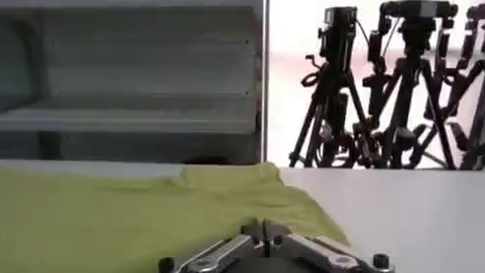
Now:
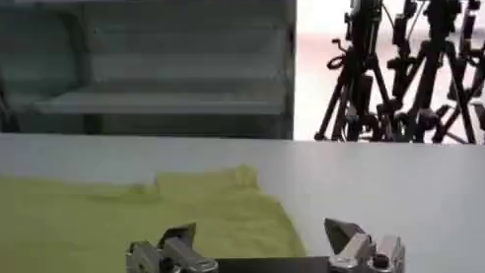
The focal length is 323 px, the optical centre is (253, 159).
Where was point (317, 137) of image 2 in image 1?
[292, 157]
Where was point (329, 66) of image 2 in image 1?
[303, 83]
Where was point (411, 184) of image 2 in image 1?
[392, 224]
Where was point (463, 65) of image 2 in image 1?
[439, 84]
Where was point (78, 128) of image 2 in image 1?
[32, 146]
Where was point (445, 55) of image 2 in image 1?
[420, 73]
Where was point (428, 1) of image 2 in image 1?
[402, 18]
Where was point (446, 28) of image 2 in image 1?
[421, 45]
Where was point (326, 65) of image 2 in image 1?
[300, 82]
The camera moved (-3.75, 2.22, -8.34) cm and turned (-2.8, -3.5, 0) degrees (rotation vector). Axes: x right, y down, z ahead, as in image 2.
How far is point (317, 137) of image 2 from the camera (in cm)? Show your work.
In image 1: (292, 157)
Lens distortion: small
Corrected for the turn = (292, 157) rotated by (2.8, 3.5, 0) degrees = (312, 141)
Disparity in x = 312 - 317 = -5 px, too small to triangulate
Estimated depth ≈ 146.0 cm
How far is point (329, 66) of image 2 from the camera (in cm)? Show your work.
In image 1: (303, 83)
Lens distortion: small
Corrected for the turn = (303, 83) rotated by (2.8, 3.5, 0) degrees = (324, 65)
Disparity in x = 324 - 329 = -5 px, too small to triangulate
Estimated depth ≈ 129.2 cm
